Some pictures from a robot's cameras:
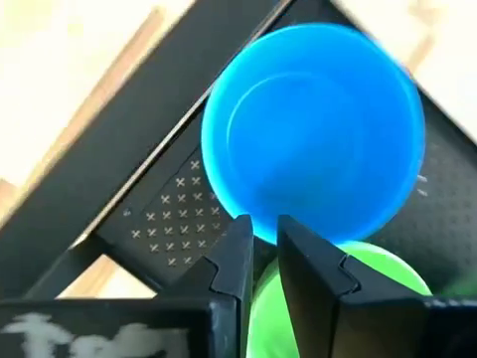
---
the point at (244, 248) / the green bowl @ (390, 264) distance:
5.7 inches
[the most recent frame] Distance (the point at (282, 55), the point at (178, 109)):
3.2 inches
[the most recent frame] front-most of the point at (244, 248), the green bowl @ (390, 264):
the point at (244, 248)
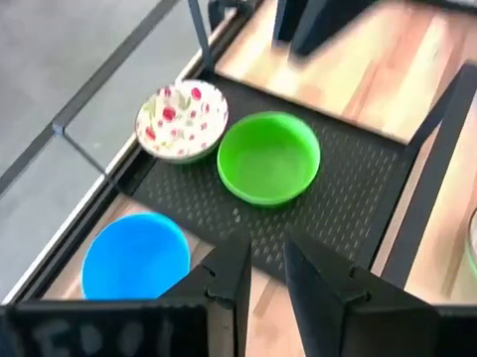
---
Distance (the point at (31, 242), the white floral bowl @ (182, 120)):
49.0 inches
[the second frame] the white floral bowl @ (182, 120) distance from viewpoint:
17.6 inches
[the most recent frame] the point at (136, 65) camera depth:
69.3 inches
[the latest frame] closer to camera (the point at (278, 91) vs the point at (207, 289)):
the point at (207, 289)
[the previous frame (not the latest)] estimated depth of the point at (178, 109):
8.7 inches
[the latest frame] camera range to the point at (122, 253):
14.9 inches
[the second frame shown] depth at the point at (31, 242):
52.8 inches
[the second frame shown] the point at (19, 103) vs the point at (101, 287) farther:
the point at (19, 103)
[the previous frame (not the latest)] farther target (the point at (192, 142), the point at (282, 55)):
the point at (192, 142)
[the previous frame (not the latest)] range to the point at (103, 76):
8.4 inches
